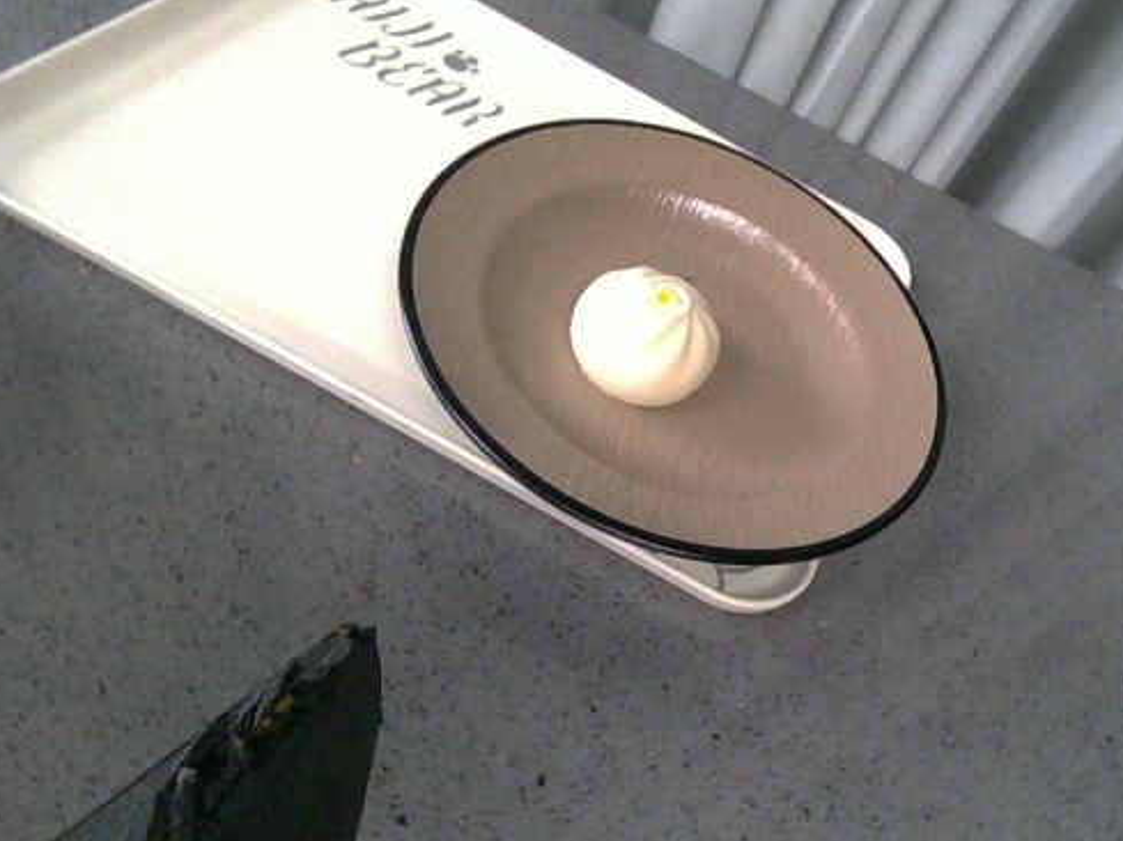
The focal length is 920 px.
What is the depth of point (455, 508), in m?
0.327
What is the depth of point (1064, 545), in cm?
41.3
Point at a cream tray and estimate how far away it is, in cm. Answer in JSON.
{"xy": [182, 127], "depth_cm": 39.8}
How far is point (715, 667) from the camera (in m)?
0.322
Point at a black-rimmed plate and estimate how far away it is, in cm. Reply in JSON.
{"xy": [800, 440], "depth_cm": 36.4}
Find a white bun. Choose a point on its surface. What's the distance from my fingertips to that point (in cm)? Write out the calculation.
Where the fingertips would meet: at (734, 653), depth ≈ 10.0 cm
White bun: at (644, 336), depth ≈ 33.4 cm
Ahead = object depth - fingertip depth = 33.4 - 10.0 = 23.4 cm
Right of the fingertips ≈ -1.5 cm
Down from the fingertips ≈ -6.3 cm
Distance = √(ahead² + right² + down²) = √(23.4² + (-1.5)² + (-6.3)²) = 24.3 cm
